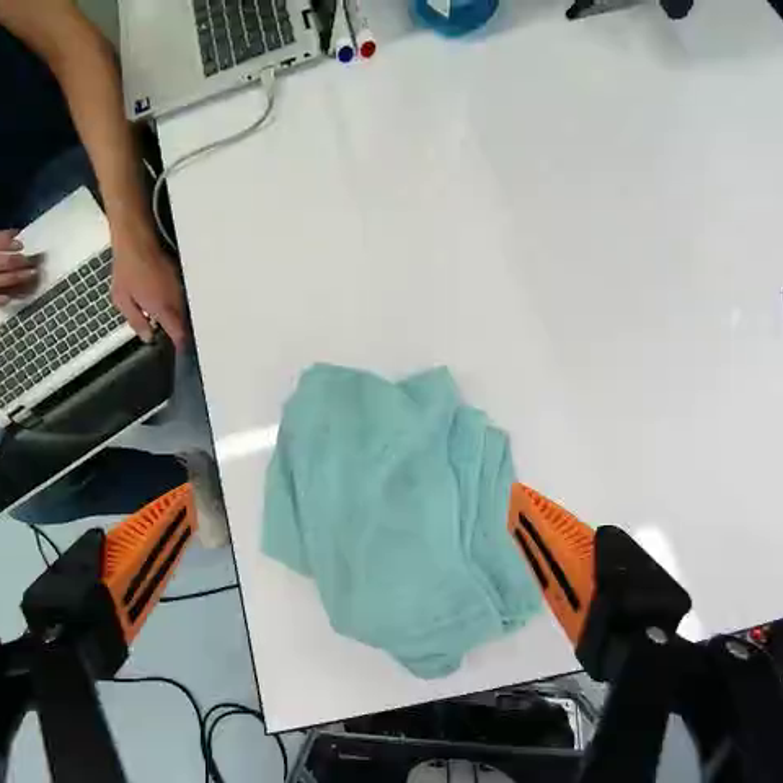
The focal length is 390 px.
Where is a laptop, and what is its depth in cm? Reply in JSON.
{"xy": [190, 49], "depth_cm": 41.6}
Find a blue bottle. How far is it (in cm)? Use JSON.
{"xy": [451, 25], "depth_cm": 36.1}
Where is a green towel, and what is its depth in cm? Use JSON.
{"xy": [389, 473], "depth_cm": 25.4}
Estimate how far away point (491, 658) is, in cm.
26.7
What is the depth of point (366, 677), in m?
0.277
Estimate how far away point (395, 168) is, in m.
0.356
